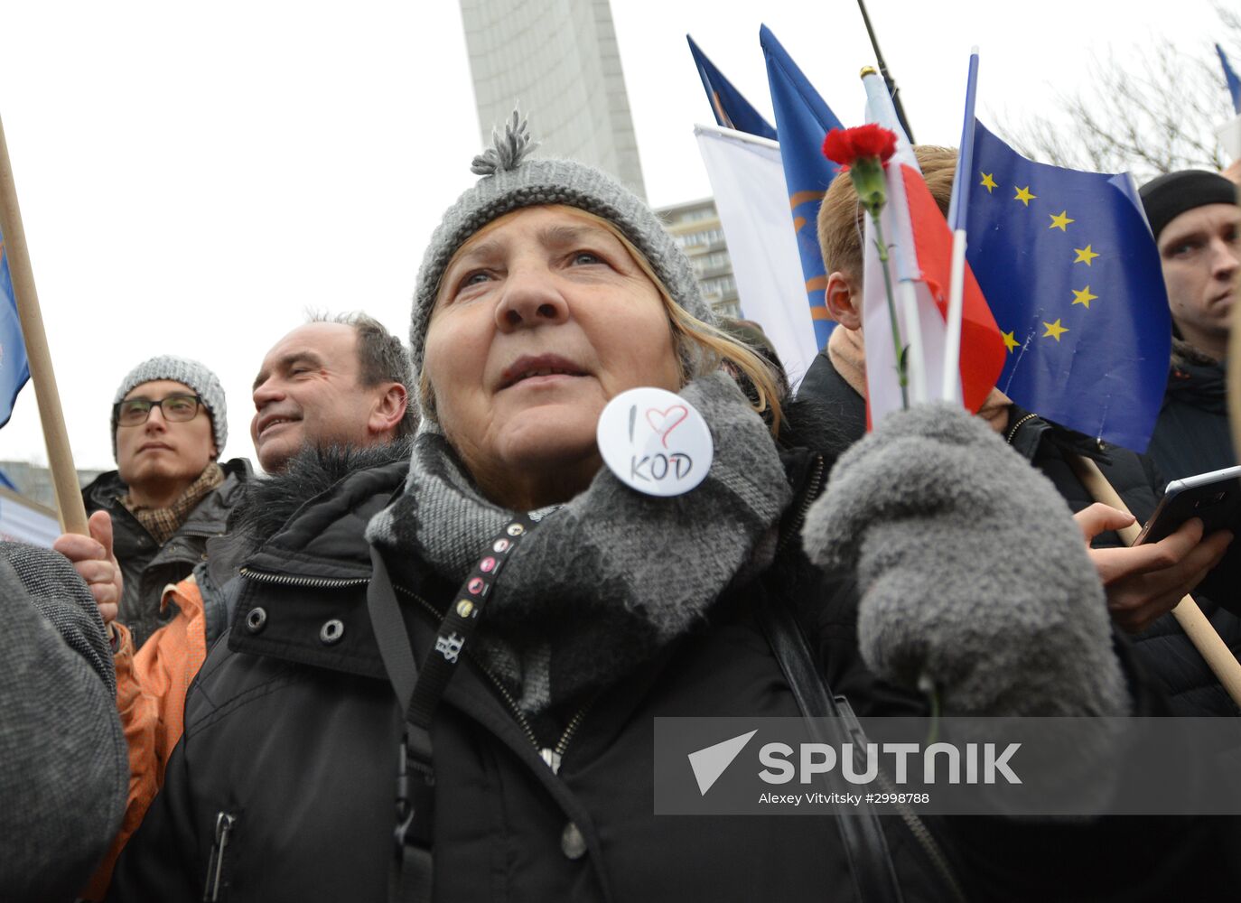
(1) Tell me if the plaid scarf located at (x=178, y=507) is nearer to the camera than 10 feet. Answer yes or no.
Solution: yes
(2) Estimate how far the gray knitted mitten located at (x=967, y=571) lies from the gray ribbed scarf located at (x=597, y=552) in the physical scene.
Solution: roughly 1.1 feet
(3) Looking at this photo, is the gray ribbed scarf located at (x=597, y=552) or the gray knitted mitten located at (x=967, y=571) farther from where the picture was taken?
Solution: the gray ribbed scarf
(4) From where this photo was taken, how far away is pixel (x=668, y=326)?
Solution: roughly 4.7 feet
